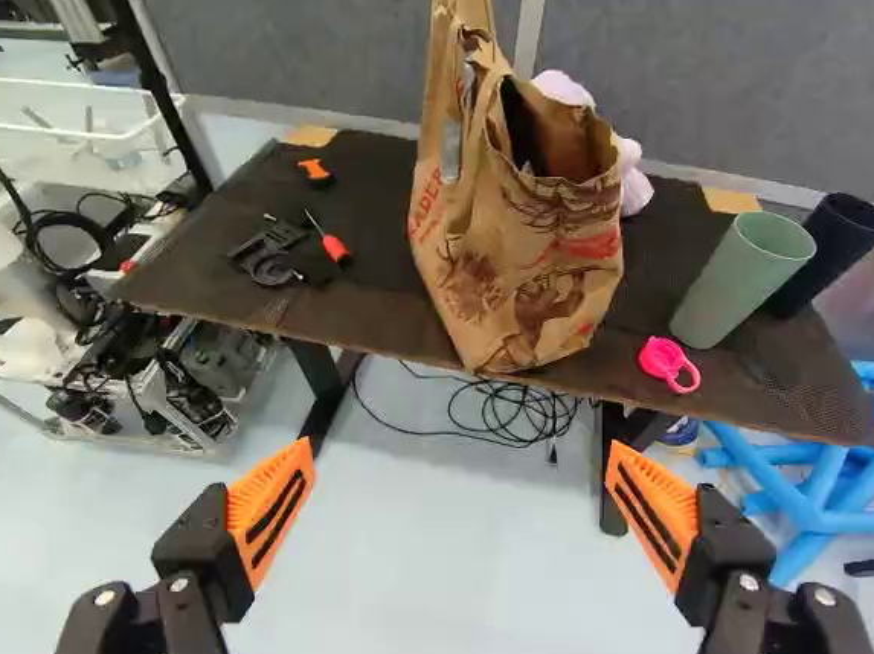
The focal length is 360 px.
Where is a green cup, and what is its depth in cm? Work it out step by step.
Pixel: (746, 281)
Edges: (711, 255), (761, 304)
Span in the image = sqrt((761 - 711)**2 + (304 - 255)**2) = 70 px
Actual span ~ 8.4 cm
Depth = focal length * actual span / span in the image = 360 * 8.4 / 70 = 43.2 cm
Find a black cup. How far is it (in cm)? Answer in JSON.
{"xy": [838, 252], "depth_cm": 47.1}
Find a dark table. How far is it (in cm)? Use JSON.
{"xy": [347, 311], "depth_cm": 53.5}
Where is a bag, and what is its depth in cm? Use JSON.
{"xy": [523, 276], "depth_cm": 40.4}
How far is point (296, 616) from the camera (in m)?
0.845
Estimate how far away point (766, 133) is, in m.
0.742
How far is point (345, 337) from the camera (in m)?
0.507
